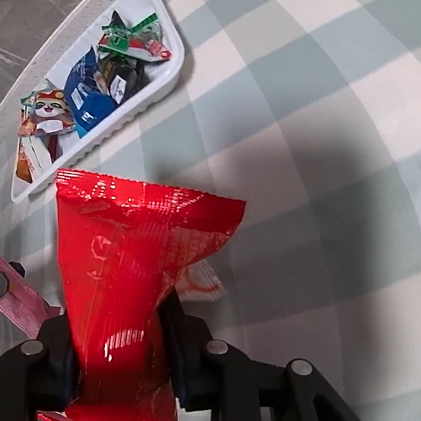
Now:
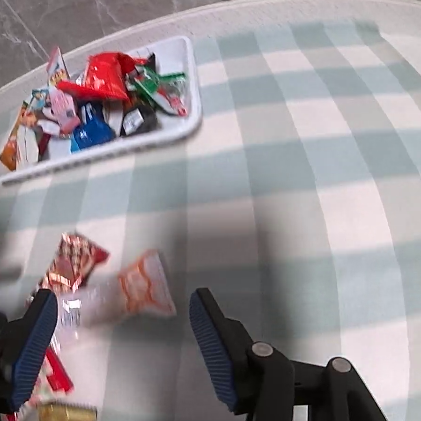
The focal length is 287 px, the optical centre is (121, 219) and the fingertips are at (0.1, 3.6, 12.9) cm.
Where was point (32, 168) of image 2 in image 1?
[46, 173]
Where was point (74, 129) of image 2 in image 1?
[74, 117]
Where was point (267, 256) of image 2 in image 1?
[316, 188]
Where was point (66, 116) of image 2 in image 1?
[60, 109]
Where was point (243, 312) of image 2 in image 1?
[304, 269]
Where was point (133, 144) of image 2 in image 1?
[130, 110]
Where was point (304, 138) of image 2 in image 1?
[311, 30]
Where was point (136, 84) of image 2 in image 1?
[107, 49]
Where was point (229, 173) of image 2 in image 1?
[241, 101]
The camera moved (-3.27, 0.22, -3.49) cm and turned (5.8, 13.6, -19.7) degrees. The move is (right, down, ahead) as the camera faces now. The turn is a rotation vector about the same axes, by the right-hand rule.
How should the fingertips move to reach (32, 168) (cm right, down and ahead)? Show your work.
Match in image 1: (46, 173)
Lens distortion: small
Corrected for the turn = (46, 173) rotated by (-5.8, -13.6, 19.7) degrees = (-13, 163)
Disparity in x = -13 - 32 = -45 px
Pixels from centre = -13 - 121 = -134 px
Depth = (focal length * move right - pixels from centre * move ahead) / disparity = (287 * (-3.27) - (-134) * (-3.49)) / (-45) = (-938.49 - 467.66) / (-45) = -1406.15 / (-45) = 31.2 cm
Right of the camera ≈ -10.3 cm
Down from the camera ≈ -5.7 cm
From the fingertips = (right, down, depth) - fingertips = (-10.3, -5.7, 31.2) - (0.1, 3.6, 12.9) = (-10.4, -9.3, 18.3) cm
Would closing now pinch that exact spot? no
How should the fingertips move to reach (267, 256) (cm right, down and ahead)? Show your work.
Match in image 1: (316, 188)
Lens distortion: too large to triangulate
Depth ≈ 17.8 cm
Right of the camera ≈ 10.0 cm
Down from the camera ≈ 2.6 cm
From the fingertips = (right, down, depth) - fingertips = (10.0, 2.6, 17.8) - (0.1, 3.6, 12.9) = (9.9, -1.0, 4.9) cm
Would closing now pinch that exact spot? no
